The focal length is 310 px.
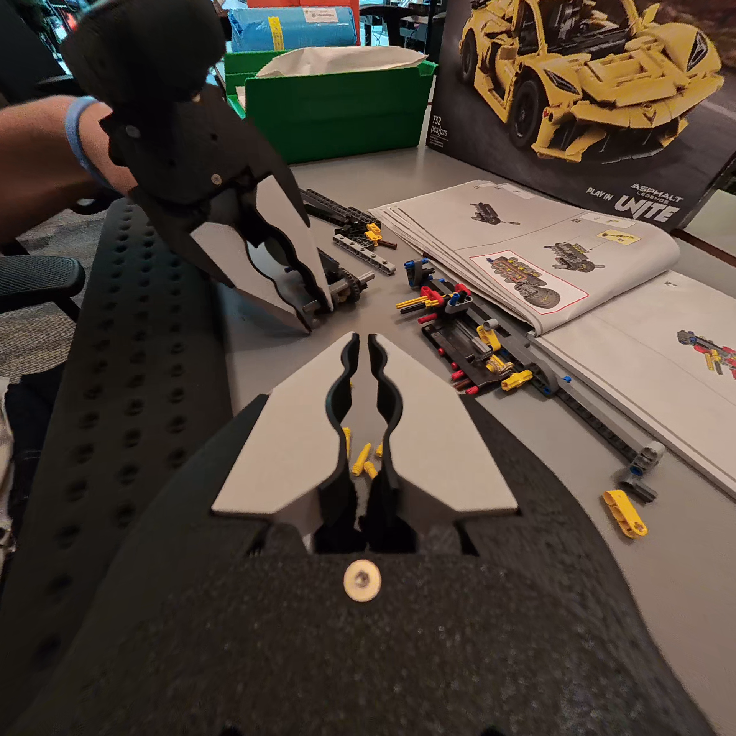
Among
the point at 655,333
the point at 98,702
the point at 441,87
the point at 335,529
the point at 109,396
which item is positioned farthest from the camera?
the point at 441,87

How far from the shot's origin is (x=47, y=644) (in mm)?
119

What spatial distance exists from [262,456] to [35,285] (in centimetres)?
42.7

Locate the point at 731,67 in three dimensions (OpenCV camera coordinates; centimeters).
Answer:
(30.8, -25.5, 26.2)

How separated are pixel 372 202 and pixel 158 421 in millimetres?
356

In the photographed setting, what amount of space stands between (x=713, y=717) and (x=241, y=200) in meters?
0.352

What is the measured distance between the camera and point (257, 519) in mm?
63

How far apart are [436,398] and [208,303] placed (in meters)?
0.226

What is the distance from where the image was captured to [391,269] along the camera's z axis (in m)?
0.301

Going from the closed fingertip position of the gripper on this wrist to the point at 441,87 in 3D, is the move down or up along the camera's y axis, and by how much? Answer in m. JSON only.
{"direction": "up", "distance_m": 0.406}

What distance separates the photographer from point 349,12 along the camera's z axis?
0.946 meters

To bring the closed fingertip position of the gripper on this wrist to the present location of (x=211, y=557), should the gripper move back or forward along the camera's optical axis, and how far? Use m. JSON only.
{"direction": "back", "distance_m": 0.096}

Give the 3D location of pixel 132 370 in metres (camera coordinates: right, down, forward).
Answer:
(-0.154, 0.002, 0.202)

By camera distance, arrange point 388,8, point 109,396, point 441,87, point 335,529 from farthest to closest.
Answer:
point 388,8 > point 441,87 > point 109,396 > point 335,529

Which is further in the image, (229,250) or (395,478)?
(229,250)

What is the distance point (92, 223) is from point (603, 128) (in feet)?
7.690

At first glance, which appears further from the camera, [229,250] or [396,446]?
[229,250]

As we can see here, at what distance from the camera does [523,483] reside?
0.069 m

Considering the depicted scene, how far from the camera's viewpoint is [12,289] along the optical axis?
0.321 metres

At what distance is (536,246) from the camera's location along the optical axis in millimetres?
323

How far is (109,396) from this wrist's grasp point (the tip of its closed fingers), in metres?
0.166

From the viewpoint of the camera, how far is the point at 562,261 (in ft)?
0.981

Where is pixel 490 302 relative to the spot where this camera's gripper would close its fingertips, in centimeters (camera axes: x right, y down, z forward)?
(10.9, -4.3, 12.0)

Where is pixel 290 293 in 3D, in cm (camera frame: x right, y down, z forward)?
(-7.2, -6.9, 28.7)

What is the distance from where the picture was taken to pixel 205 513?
64mm

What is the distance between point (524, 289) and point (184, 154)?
269 mm

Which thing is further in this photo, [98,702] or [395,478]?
[395,478]
